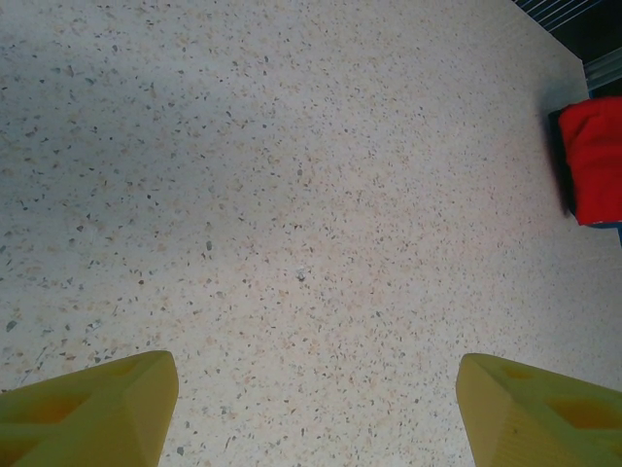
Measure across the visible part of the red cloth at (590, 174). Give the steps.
True size ≈ 15.8 cm
Edge pixels: (590, 100), (590, 224)
Apparent size = 224 − 100 = 124 px
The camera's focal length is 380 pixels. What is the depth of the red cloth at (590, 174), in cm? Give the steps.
Distance from the camera = focal length × true size ÷ apparent size = 380 × 15.8 ÷ 124 = 48.4 cm
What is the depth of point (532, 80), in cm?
54.0
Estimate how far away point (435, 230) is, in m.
0.339
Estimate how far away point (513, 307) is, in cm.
38.9
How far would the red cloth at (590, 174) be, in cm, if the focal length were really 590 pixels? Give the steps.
Distance from the camera = focal length × true size ÷ apparent size = 590 × 15.8 ÷ 124 = 75.2 cm
